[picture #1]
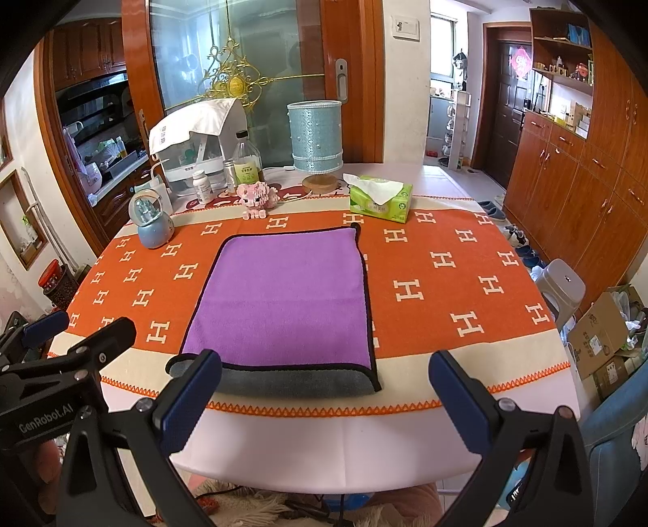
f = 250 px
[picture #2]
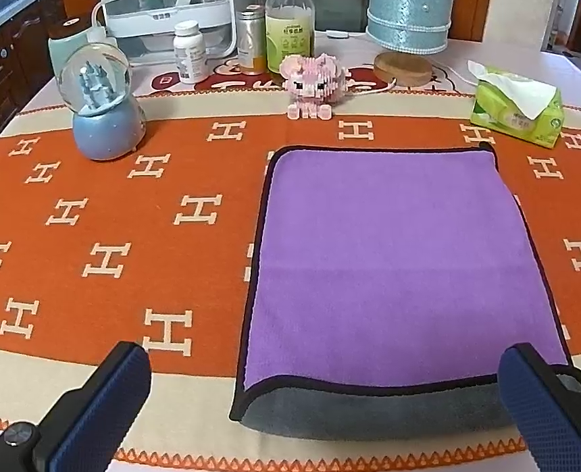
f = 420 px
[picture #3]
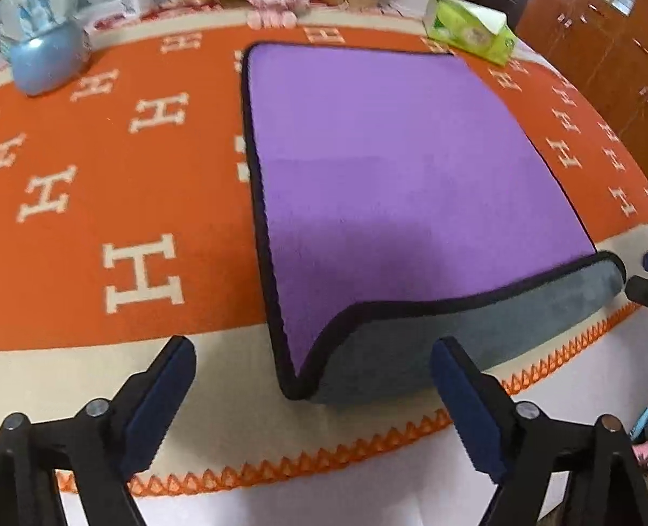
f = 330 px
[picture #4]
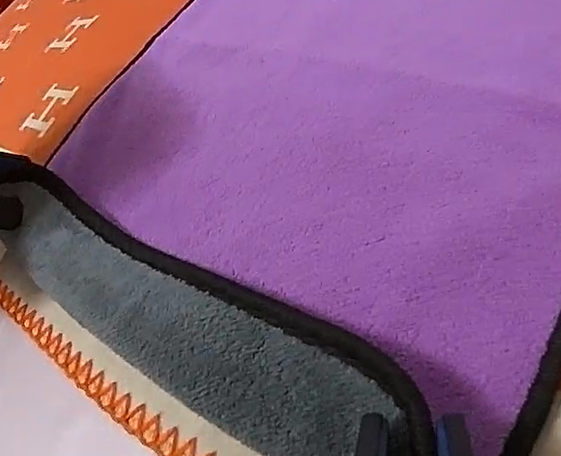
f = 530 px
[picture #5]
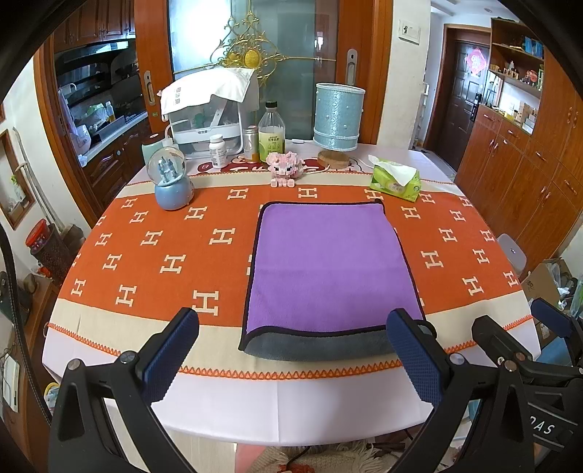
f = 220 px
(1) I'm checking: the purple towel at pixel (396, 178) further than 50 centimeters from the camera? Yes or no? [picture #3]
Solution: No
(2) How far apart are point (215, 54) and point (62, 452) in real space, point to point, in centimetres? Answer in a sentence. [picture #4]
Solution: The distance of point (215, 54) from point (62, 452) is about 21.5 centimeters.
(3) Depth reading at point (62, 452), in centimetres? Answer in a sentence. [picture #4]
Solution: Relative to the camera, point (62, 452) sits at a depth of 19.2 centimeters.
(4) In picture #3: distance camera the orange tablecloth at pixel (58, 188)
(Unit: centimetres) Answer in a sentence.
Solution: From the look of it, the orange tablecloth at pixel (58, 188) is 18.3 centimeters from the camera.
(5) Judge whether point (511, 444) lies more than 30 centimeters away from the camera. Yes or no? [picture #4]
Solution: No
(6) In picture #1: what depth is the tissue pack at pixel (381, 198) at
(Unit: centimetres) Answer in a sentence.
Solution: The camera's distance to the tissue pack at pixel (381, 198) comes out to 49.4 centimeters.
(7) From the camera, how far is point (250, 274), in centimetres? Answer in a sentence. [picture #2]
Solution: Point (250, 274) has a depth from the camera of 38.9 centimeters.
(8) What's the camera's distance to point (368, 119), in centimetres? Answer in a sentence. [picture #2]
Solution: The range from the camera to point (368, 119) is 56.2 centimeters.
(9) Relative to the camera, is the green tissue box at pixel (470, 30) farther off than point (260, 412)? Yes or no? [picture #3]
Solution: Yes
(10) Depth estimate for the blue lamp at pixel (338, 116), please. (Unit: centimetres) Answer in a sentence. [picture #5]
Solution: From the lens, the blue lamp at pixel (338, 116) is about 51.3 centimeters away.
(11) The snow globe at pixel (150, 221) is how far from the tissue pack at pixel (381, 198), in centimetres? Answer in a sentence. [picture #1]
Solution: The Euclidean distance from the tissue pack at pixel (381, 198) to the snow globe at pixel (150, 221) measures 55.2 centimeters.
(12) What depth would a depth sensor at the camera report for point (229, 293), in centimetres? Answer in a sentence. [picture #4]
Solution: Along the camera's viewing axis, point (229, 293) is 17.5 centimeters out.
